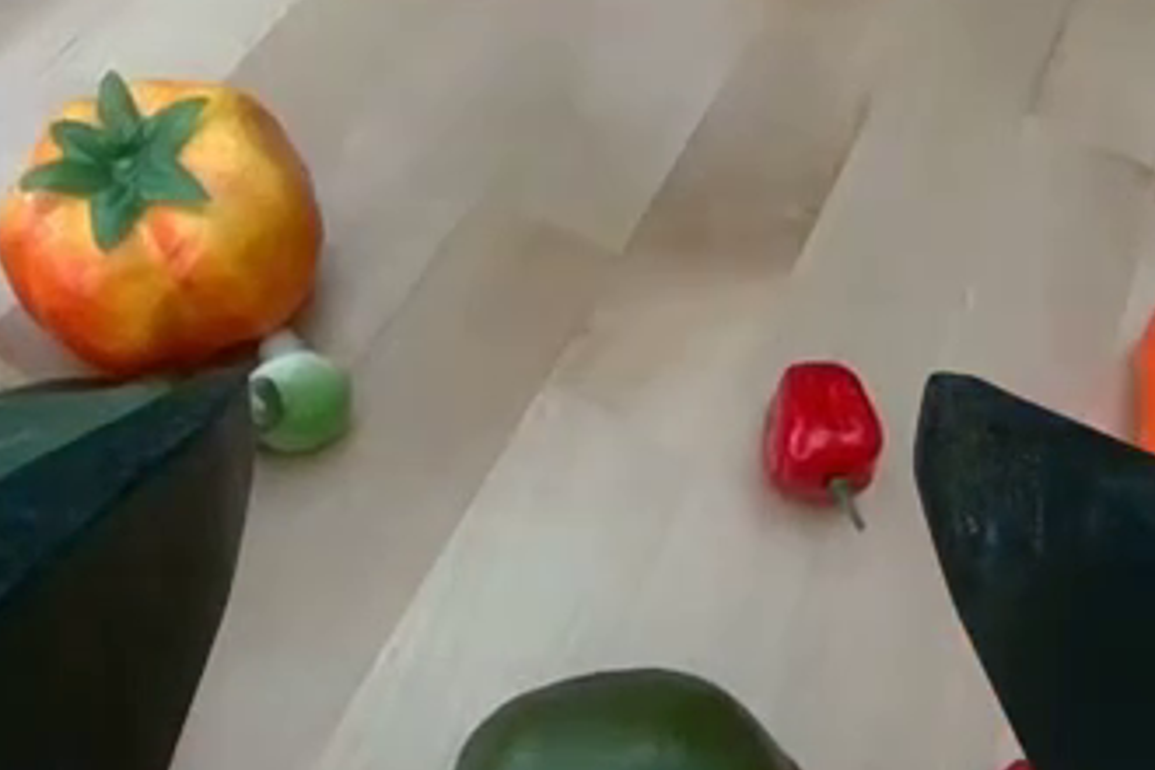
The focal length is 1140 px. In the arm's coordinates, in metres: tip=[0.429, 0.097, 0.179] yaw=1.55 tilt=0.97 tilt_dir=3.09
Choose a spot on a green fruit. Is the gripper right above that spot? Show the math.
Green fruit: at (628, 757)
Where the gripper would land: (515, 741)
Gap right in the image ~ 0.022 m
Gap up in the image ~ -0.005 m
Image right, in the arm's axes = (cos(yaw), sin(yaw)) = (cos(1.55), sin(1.55)) = (0.021, 1.000)
Image up, in the arm's axes = (-sin(yaw), cos(yaw)) = (-1.000, 0.021)
Move = gap right * image right + gap up * image up = 0.022 * (0.021, 1.000) + (-0.005) * (-1.000, 0.021) = (0.005, 0.022) m
New position = tip + move = (0.429, 0.097) + (0.005, 0.022) = (0.434, 0.119) m
Length of the move = sqrt(0.005**2 + 0.022**2) = 0.023 m
Lined up (within 0.02 m)? 0.023 >= 0.02, so no
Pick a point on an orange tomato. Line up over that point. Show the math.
Orange tomato: at (159, 211)
Where the gripper would land: (515, 741)
Gap right in the image ~ -0.085 m
Gap up in the image ~ 0.112 m
Image right, in the arm's axes = (cos(yaw), sin(yaw)) = (cos(1.55), sin(1.55)) = (0.021, 1.000)
Image up, in the arm's axes = (-sin(yaw), cos(yaw)) = (-1.000, 0.021)
Move = gap right * image right + gap up * image up = -0.085 * (0.021, 1.000) + 0.112 * (-1.000, 0.021) = (-0.114, -0.083) m
New position = tip + move = (0.429, 0.097) + (-0.114, -0.083) = (0.315, 0.014) m
Length of the move = sqrt((-0.114)**2 + (-0.083)**2) = 0.141 m
Lined up to begin with (within 0.02 m)? 0.141 >= 0.02, so no
